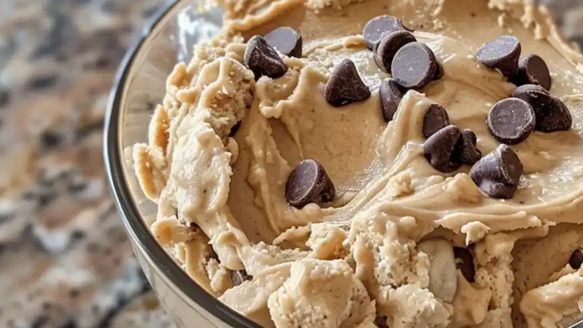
Determine the length of the chocolate chip seen at [544, 109]. Answer: around 0.5 inches
